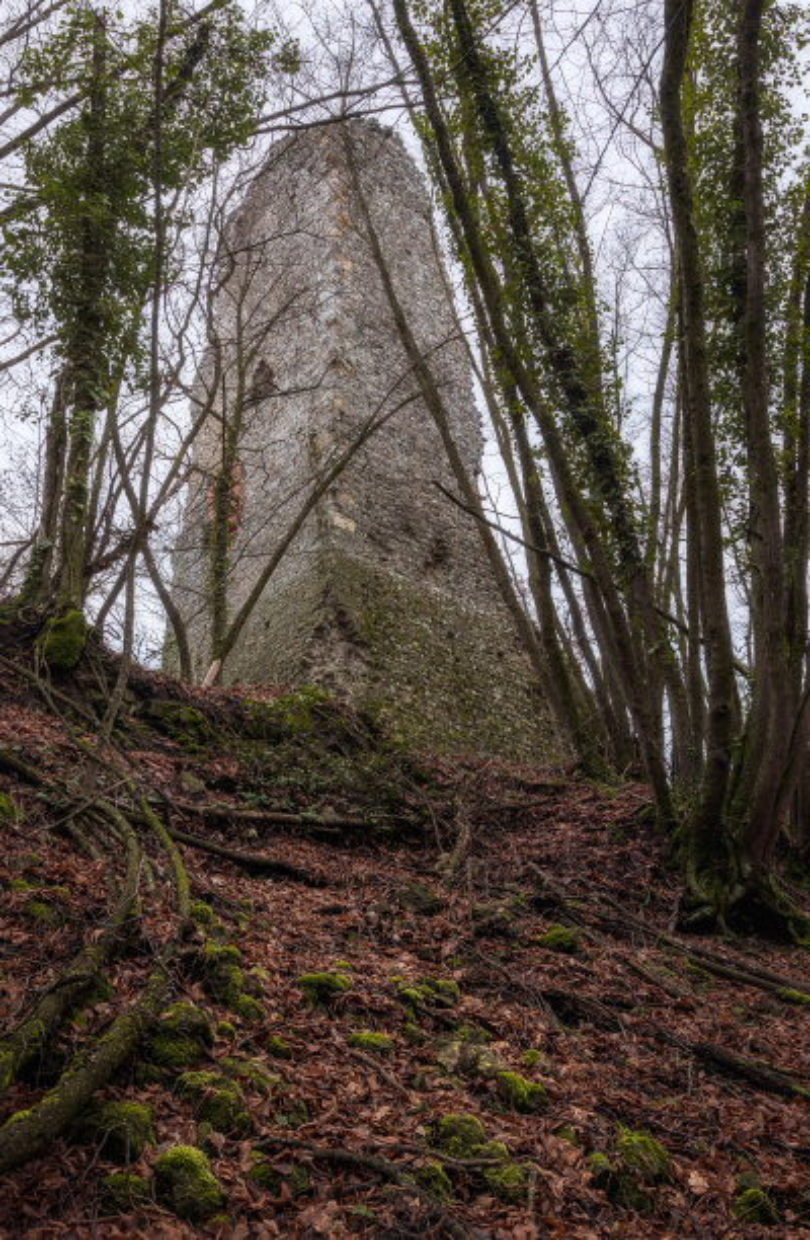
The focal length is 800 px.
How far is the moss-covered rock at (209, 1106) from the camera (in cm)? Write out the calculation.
Endpoints: (197, 1070), (237, 1133)
Real span ≈ 19.8 cm
Span in pixels = √((237 - 197)² + (1133 - 1070)²) = 75 px
Depth = focal length × real span / span in pixels = 800 × 19.8 / 75 = 211.2 cm
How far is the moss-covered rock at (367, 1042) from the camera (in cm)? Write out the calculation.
Endpoints: (347, 1038), (394, 1045)
Real span ≈ 16.1 cm
Span in pixels = √((394 - 347)² + (1045 - 1038)²) = 48 px
Depth = focal length × real span / span in pixels = 800 × 16.1 / 48 = 268.3 cm
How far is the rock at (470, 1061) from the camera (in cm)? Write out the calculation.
Endpoints: (435, 1053), (504, 1067)
Real span ≈ 24.4 cm
Span in pixels = √((504 - 435)² + (1067 - 1053)²) = 70 px
Depth = focal length × real span / span in pixels = 800 × 24.4 / 70 = 278.9 cm
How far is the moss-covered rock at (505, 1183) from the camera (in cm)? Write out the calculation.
Endpoints: (486, 1183), (526, 1183)
Real span ≈ 10.4 cm
Span in pixels = 526 - 486 = 40 px
Depth = focal length × real span / span in pixels = 800 × 10.4 / 40 = 208.0 cm
